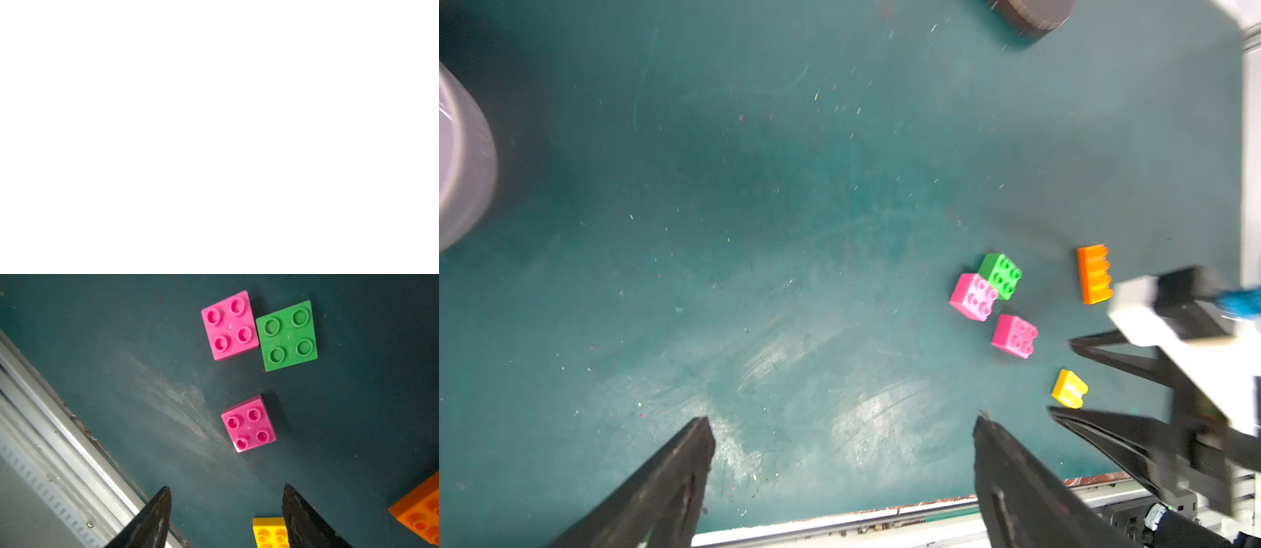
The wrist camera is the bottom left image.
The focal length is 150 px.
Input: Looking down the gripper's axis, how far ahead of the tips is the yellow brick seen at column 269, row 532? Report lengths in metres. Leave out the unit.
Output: 0.019
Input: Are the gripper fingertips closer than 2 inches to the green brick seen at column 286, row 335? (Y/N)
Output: N
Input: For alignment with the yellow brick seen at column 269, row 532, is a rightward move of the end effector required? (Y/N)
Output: Y
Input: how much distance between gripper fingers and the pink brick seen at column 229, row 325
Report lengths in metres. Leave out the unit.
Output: 0.104
